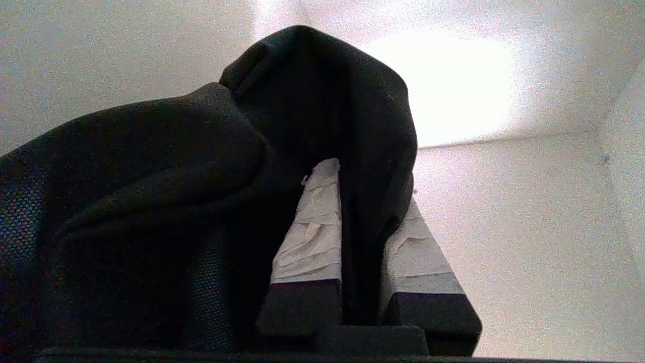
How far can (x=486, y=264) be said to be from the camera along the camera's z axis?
0.598 meters

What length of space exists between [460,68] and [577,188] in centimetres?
31.1

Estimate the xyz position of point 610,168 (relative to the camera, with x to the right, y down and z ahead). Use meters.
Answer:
(0.503, -0.037, 0.570)

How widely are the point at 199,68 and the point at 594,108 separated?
0.649 meters

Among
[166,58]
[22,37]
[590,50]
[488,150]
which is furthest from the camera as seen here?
[488,150]

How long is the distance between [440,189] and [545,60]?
0.292 m

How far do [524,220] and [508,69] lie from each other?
0.897 ft

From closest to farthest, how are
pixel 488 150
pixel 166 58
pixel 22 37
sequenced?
pixel 22 37, pixel 166 58, pixel 488 150

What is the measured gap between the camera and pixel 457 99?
595 mm

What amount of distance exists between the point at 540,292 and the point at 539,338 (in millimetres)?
73

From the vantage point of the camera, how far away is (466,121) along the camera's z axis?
0.642 m

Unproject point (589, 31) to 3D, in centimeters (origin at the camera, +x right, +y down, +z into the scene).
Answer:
(36.7, -21.8, 44.8)

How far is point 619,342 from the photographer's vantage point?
19.32 inches

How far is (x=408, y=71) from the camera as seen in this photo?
0.553m

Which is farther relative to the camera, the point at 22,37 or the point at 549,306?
the point at 549,306

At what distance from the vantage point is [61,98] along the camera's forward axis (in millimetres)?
166

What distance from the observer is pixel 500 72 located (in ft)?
1.742

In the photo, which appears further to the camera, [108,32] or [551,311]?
[551,311]

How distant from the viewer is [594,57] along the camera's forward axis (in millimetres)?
481

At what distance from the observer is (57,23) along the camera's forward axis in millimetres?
165

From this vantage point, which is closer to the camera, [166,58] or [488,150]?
[166,58]

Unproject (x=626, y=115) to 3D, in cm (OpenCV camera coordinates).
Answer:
(48.6, -11.9, 52.3)

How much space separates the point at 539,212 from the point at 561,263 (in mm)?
97
